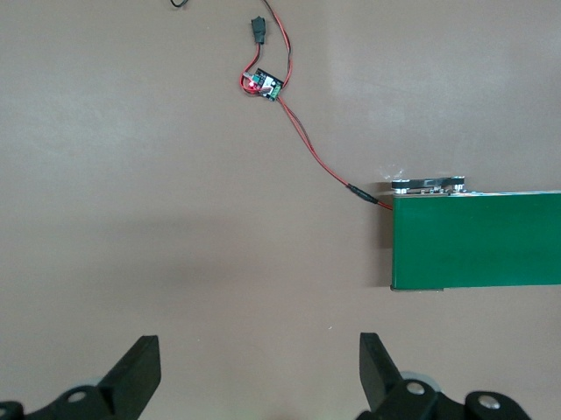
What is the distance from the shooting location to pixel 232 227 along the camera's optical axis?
1.992 feet

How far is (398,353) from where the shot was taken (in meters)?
0.642

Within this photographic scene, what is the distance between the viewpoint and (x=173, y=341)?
65.2 cm

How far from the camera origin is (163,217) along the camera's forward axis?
0.608 m

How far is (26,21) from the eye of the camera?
554mm

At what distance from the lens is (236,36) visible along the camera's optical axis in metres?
0.549

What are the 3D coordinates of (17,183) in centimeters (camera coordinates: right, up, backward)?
(-47.8, 5.5, -60.5)

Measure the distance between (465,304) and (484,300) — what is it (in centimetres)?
3.5

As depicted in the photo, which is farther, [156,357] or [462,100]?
[462,100]

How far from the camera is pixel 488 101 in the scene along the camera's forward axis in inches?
21.83

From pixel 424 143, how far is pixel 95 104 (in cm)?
56.3

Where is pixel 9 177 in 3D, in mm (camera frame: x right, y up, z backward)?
(-491, 66, -603)

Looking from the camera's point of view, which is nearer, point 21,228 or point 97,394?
point 97,394

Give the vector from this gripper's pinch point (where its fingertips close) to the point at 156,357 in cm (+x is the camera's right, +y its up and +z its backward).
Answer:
(-4.5, 0.0, 1.8)

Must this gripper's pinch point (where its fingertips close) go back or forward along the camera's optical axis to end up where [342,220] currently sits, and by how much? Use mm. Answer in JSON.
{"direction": "forward", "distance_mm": 435}

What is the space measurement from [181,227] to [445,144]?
18.92 inches

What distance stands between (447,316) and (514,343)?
0.139m

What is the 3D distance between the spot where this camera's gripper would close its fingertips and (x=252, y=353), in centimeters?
53.2

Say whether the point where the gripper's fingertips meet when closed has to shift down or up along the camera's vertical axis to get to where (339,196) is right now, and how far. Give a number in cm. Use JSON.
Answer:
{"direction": "up", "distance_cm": 9.3}

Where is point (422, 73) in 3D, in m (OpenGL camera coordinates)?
(0.226, 0.230, -0.550)

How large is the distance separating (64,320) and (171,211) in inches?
12.27

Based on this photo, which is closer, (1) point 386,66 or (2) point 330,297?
(1) point 386,66

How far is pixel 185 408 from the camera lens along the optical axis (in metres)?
0.678

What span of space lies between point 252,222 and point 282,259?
8.7 centimetres

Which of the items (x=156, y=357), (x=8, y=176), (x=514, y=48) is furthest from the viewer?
(x=8, y=176)

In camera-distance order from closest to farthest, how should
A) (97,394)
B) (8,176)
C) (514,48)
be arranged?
(97,394) < (514,48) < (8,176)

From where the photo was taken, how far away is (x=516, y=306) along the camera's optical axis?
0.617m
